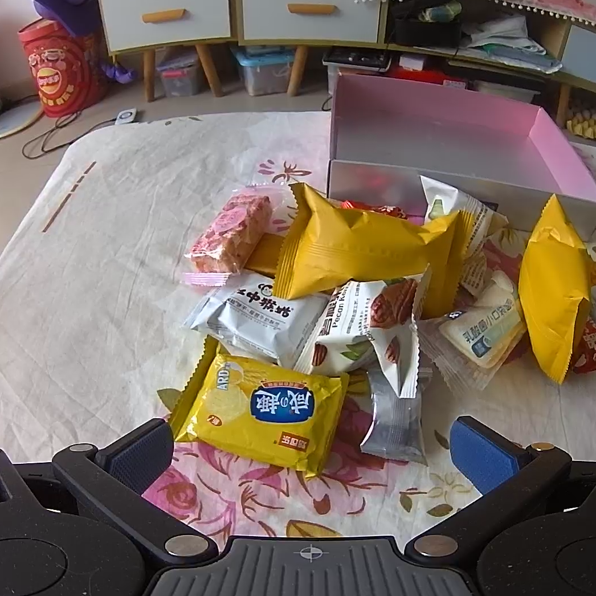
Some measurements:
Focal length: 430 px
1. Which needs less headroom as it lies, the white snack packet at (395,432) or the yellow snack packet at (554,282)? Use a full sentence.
The one that's less tall is the white snack packet.
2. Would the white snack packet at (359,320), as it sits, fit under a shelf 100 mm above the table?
yes
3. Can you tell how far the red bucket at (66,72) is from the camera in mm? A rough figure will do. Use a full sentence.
From the lens, the red bucket at (66,72) is about 1026 mm away.
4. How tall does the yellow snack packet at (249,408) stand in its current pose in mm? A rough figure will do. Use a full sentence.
In this pose, the height of the yellow snack packet at (249,408) is 21 mm.
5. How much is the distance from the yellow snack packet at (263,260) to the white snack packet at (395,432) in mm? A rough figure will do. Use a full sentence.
Measured in 3D, the distance from the yellow snack packet at (263,260) to the white snack packet at (395,432) is 154 mm.
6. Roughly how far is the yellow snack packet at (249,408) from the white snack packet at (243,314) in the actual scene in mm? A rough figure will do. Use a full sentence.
Between the yellow snack packet at (249,408) and the white snack packet at (243,314), the distance is 67 mm.
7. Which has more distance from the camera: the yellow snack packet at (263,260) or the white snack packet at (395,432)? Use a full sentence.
For the white snack packet at (395,432) versus the yellow snack packet at (263,260), the deeper object is the yellow snack packet.
